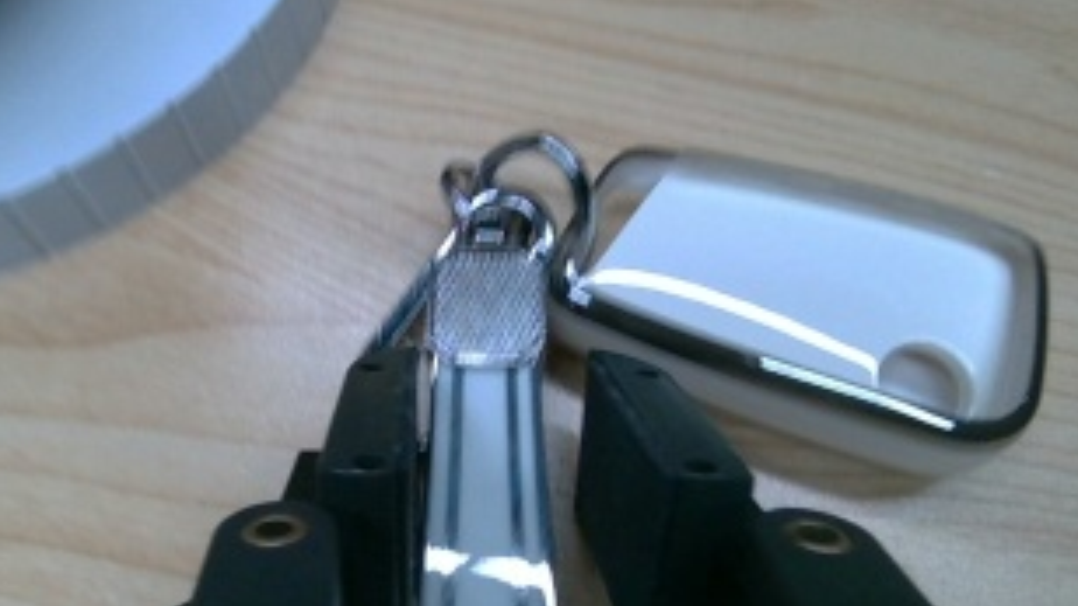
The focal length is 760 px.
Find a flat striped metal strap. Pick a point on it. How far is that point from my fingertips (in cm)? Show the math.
Where the fingertips would meet: pixel (499, 432), depth ≈ 11.2 cm
Flat striped metal strap: pixel (488, 548), depth ≈ 7.8 cm
Forward = object depth - fingertip depth = 7.8 - 11.2 = -3.4 cm
Right of the fingertips ≈ -0.4 cm
Down from the fingertips ≈ 1.0 cm
Total distance = √(forward² + right² + down²) = √((-3.4)² + (-0.4)² + 1.0²) = 3.6 cm
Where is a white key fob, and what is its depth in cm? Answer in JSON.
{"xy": [803, 320], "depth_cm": 10.8}
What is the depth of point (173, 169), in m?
0.13
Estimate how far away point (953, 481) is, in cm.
11.2
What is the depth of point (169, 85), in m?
0.12
